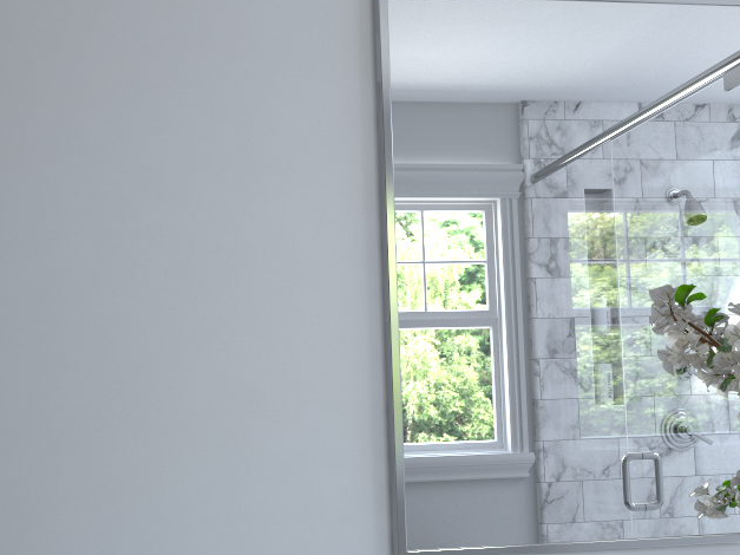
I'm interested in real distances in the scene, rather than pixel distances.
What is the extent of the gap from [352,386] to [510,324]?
291 millimetres

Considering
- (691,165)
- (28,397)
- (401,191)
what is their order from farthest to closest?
(691,165)
(401,191)
(28,397)

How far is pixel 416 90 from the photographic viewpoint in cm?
181

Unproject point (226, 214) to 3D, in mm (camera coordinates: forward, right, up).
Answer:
(1746, -241, 106)

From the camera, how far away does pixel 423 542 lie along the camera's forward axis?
1722mm

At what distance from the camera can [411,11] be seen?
1.83 meters

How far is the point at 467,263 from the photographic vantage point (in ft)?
5.89

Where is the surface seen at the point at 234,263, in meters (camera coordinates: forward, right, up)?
(1.74, -0.23, 0.02)

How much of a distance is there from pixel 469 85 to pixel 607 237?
358 mm

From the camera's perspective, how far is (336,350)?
1.76 m

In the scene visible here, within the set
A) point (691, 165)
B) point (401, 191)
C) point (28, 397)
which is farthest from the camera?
point (691, 165)

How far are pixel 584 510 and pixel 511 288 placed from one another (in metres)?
0.40

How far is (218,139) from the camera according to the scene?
1.76 metres

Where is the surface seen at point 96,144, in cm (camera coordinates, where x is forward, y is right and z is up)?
(171, -45, 22)

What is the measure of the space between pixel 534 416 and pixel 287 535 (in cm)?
46

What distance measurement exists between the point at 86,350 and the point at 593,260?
875 millimetres

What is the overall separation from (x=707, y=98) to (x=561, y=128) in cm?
29

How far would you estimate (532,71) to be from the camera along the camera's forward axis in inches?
73.2

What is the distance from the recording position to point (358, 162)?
1803mm

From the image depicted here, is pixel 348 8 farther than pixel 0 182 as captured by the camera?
Yes

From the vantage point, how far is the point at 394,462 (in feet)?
5.66

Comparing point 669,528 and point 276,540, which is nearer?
point 276,540

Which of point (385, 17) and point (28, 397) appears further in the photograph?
point (385, 17)
